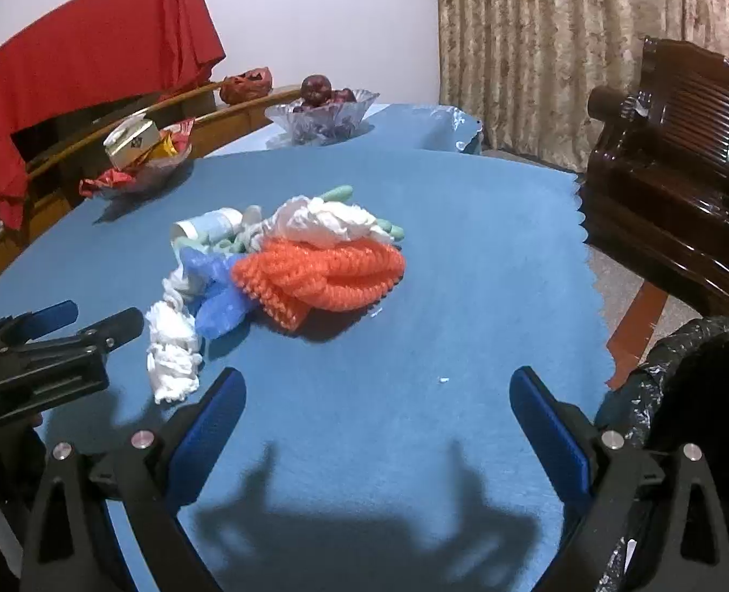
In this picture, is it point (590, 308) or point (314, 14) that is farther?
point (314, 14)

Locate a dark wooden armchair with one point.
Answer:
(684, 155)

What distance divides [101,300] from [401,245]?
375mm

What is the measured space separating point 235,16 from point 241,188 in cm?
148.4

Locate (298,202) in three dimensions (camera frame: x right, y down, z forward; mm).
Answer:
(-43, -60, 205)

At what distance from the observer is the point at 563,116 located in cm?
154.1

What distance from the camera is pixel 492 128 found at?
200.4 centimetres

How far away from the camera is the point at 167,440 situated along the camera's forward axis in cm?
6.8

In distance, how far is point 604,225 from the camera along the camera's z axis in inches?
38.61

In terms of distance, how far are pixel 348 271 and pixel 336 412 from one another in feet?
0.30

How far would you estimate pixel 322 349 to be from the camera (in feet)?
0.77

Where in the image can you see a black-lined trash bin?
(721, 387)

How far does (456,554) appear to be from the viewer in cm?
12.2

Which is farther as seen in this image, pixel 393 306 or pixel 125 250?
pixel 125 250

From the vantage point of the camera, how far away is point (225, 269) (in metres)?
0.23

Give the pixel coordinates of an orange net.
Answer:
[317,273]

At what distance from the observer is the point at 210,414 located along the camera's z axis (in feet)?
0.28

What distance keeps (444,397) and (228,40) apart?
1.86 meters

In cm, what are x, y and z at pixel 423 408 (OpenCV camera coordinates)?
(3.5, 6.9, 19.1)

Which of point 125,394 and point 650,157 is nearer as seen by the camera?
point 125,394
